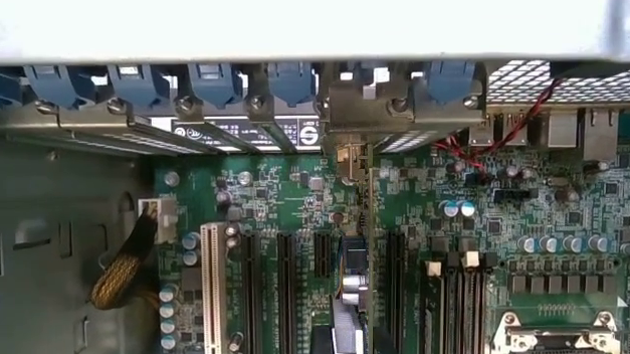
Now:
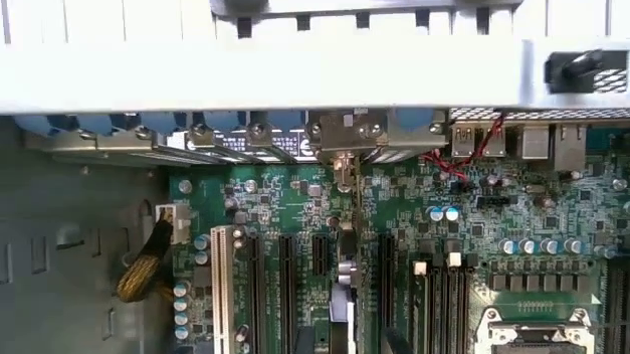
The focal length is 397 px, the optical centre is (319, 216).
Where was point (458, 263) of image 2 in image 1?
[476, 263]
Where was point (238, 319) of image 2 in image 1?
[231, 326]
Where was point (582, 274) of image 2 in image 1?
[607, 274]
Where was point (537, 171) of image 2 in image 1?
[559, 162]
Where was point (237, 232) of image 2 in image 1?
[230, 230]
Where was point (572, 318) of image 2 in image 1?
[596, 322]
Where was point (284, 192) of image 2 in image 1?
[283, 185]
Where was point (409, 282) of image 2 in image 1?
[420, 284]
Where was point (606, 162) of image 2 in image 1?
out of view
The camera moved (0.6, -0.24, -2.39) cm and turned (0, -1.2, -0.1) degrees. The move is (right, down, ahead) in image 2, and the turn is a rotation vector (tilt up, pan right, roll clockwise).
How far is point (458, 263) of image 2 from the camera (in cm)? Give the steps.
Match in image 1: (476, 263)
Lens distortion: small
Corrected for the turn = (476, 263) rotated by (0, 1.2, 0.1) degrees = (486, 264)
Parallax in x = 486 - 458 = 28 px
Pixels from centre = 486 - 319 = 167 px
Depth = (focal length * move right - pixels from centre * move ahead) / parallax = (397 * 0.6 - 167 * (-2.39)) / 28 = (238.2 - (-399.13)) / 28 = 637.33 / 28 = 22.8 cm
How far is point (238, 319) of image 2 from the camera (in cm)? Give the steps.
Match in image 1: (231, 326)
Lens distortion: small
Corrected for the turn = (231, 326) rotated by (0, 1.2, 0.1) degrees = (239, 325)
Parallax in y = 325 - 319 = 6 px, too small to triangulate
Depth ~ 25.3 cm
